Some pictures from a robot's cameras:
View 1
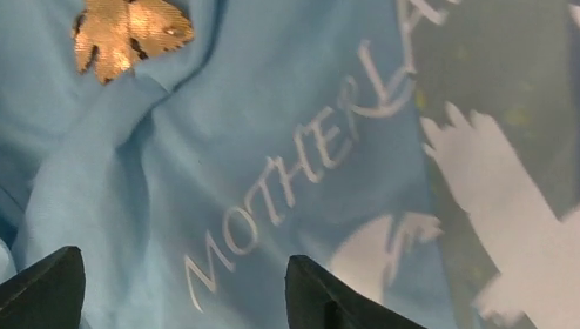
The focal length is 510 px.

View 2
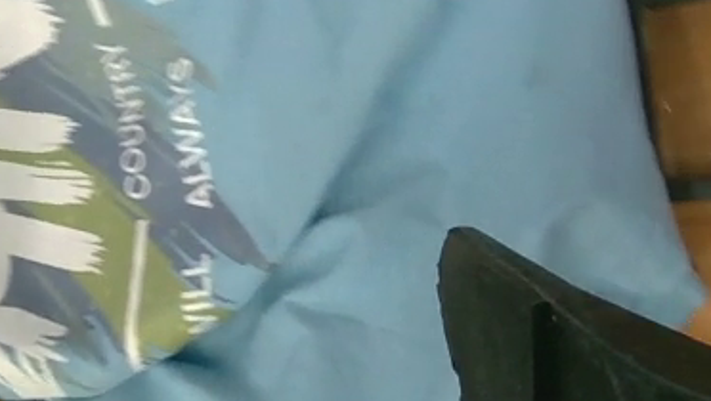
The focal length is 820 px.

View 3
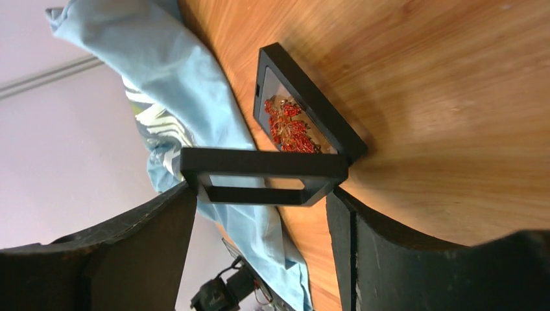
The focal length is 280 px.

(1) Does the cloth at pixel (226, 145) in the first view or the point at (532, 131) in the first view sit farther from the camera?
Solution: The cloth at pixel (226, 145) in the first view sits farther back.
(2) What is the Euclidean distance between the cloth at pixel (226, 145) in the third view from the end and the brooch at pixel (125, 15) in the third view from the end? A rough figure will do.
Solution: Around 53 mm.
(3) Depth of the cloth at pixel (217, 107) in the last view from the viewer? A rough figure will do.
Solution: It's roughly 248 mm from the lens.
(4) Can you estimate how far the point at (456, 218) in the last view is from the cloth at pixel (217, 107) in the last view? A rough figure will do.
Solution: Somewhere around 197 mm.
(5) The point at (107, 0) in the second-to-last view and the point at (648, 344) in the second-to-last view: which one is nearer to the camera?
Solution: It looks like the point at (648, 344) in the second-to-last view is nearer.
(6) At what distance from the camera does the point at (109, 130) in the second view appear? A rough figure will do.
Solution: I'd estimate 364 mm.
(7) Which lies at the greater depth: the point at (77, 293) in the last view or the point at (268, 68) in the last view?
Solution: The point at (268, 68) in the last view, I'd say.
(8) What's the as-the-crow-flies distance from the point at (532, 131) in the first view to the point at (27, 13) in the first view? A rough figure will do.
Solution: It comes to 163 mm.
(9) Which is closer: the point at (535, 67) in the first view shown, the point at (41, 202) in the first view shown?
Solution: Should be the point at (535, 67) in the first view shown.
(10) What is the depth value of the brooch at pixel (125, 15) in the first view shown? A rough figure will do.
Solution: It's roughly 159 mm from the lens.
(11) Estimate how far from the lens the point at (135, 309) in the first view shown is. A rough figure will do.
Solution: Somewhere near 188 mm.
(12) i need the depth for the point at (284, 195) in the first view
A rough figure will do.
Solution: Depth: 163 mm.
